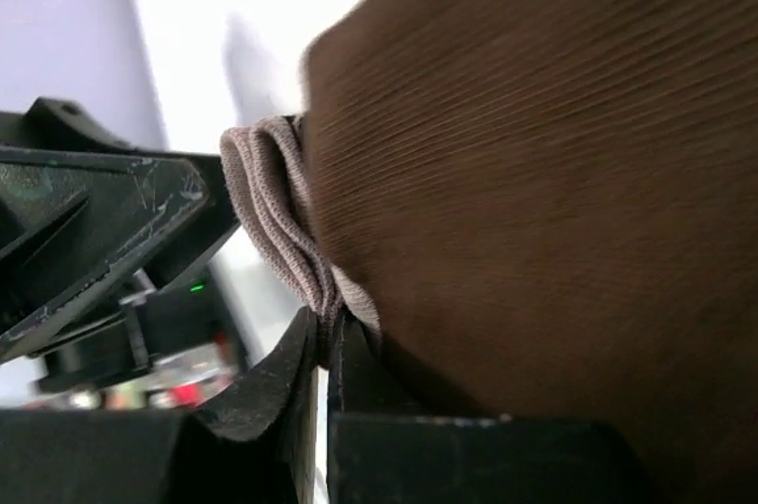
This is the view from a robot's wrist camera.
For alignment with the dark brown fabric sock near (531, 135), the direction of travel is right.
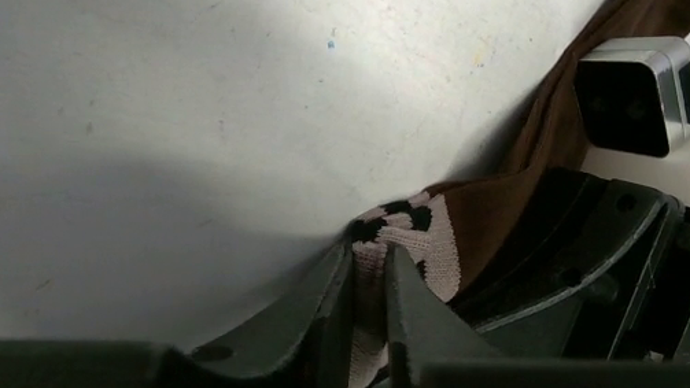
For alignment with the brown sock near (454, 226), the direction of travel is right.
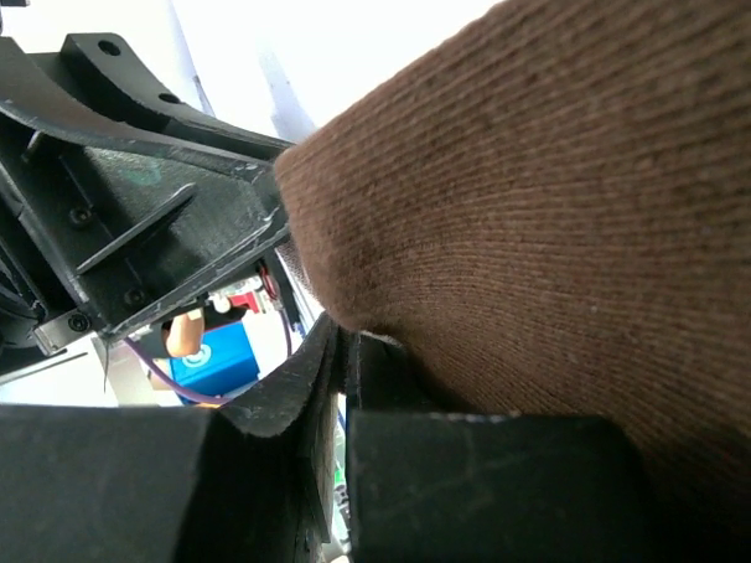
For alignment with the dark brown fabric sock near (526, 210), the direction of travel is right.
